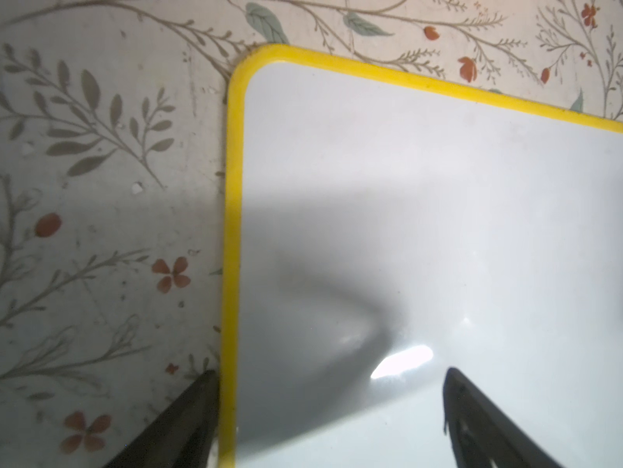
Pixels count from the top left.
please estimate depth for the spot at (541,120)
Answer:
Approximately 5.2 inches.
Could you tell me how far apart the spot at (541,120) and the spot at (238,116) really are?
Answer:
~6.1 inches
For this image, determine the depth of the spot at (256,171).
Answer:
I'd estimate 4.0 inches.
